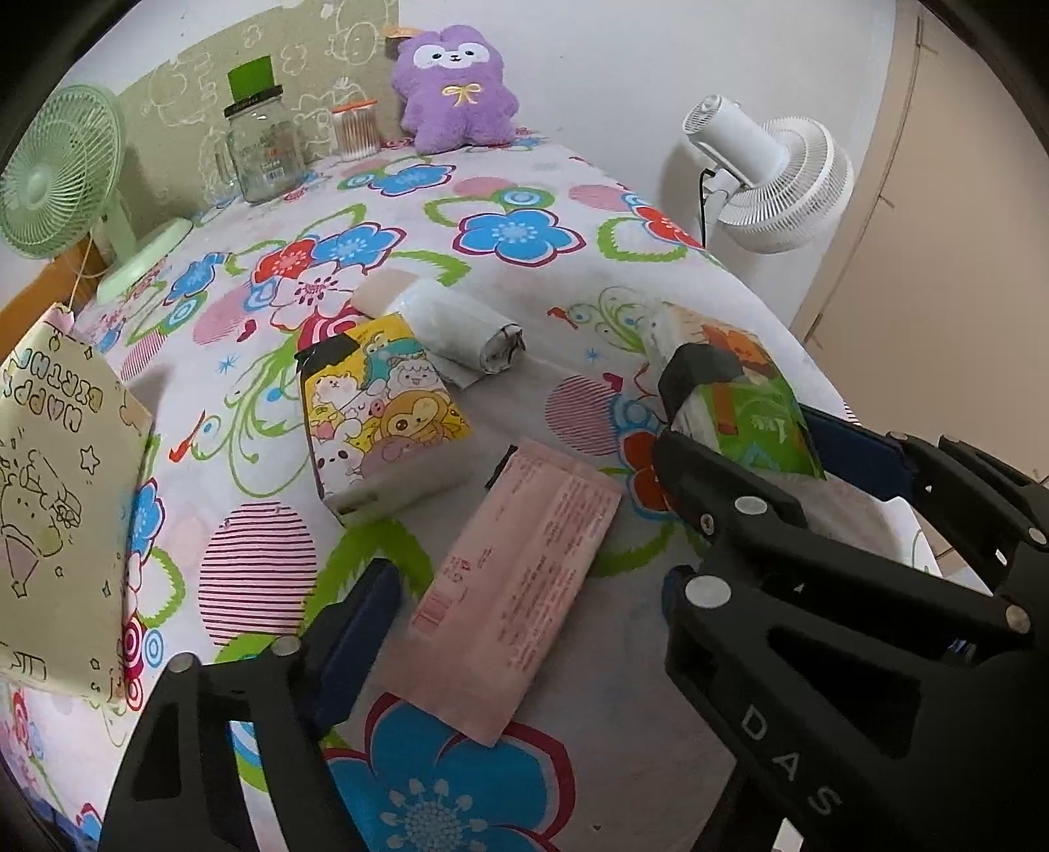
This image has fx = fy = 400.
[request] Check this for me: is the pink pack at column 490, row 617 wider than 6.2 centimeters? Yes or no?
[reply] no
[request] left or right: which way does the pink pack at column 490, row 617 go to reach the white fan at column 781, row 187?
[reply] right
[request] With respect to the pink pack at column 490, row 617, does the white fan at column 781, row 187 appear down or up in the frame?
[reply] up
[request] If a person carried the white fan at column 781, row 187 to the pink pack at column 490, row 617, would they be moving it farther from the camera or closer to the camera?
[reply] closer
